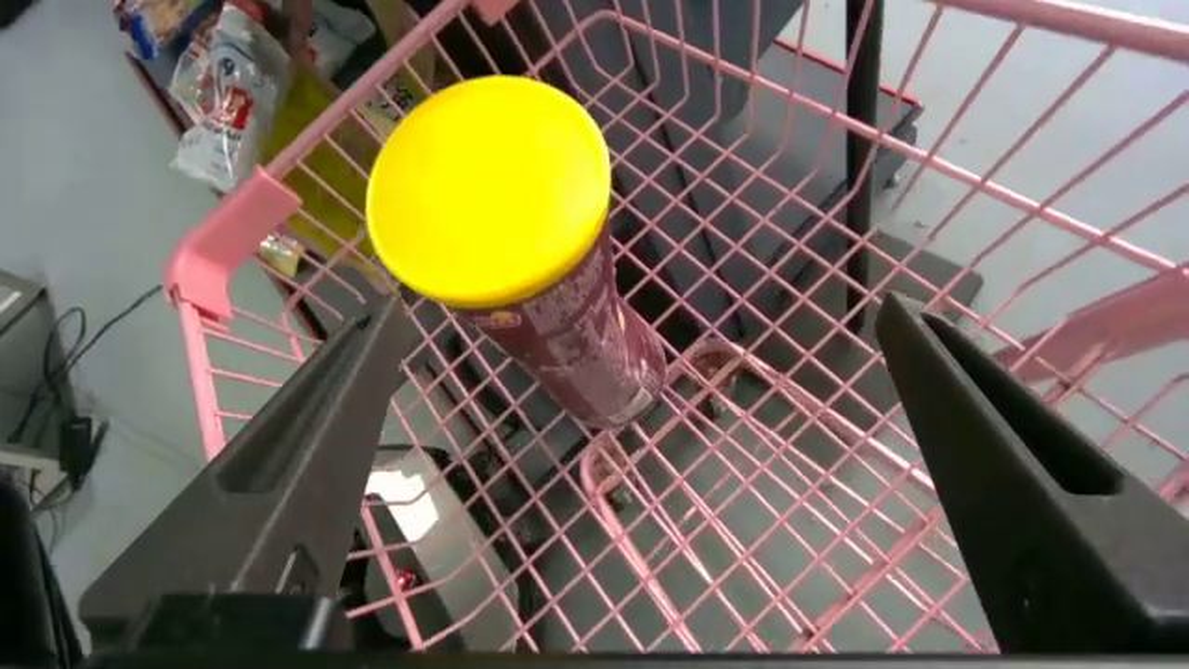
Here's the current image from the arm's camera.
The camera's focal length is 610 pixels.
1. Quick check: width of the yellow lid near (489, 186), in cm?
6.9 cm
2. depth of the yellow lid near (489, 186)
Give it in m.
0.167 m
